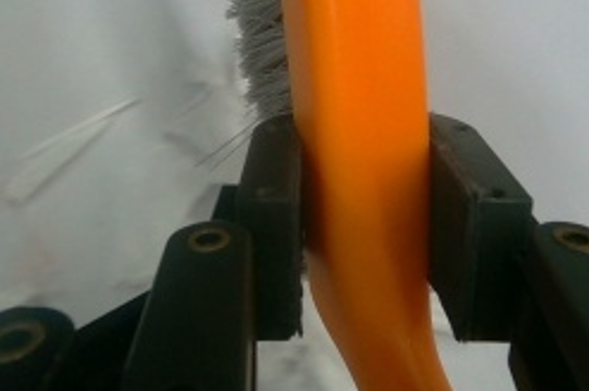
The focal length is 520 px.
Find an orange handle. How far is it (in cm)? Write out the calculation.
Location: (351, 67)
Endpoints: (300, 135), (428, 121)
Size in pixels = sqrt((428 - 300)^2 + (135 - 121)^2) = 129 px
Physical size: about 2.2 cm
Distance = focal length * physical size / size in pixels = 520 * 2.2 / 129 = 8.9 cm
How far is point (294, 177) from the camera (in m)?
0.081
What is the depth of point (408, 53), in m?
0.086
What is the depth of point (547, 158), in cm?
23.2
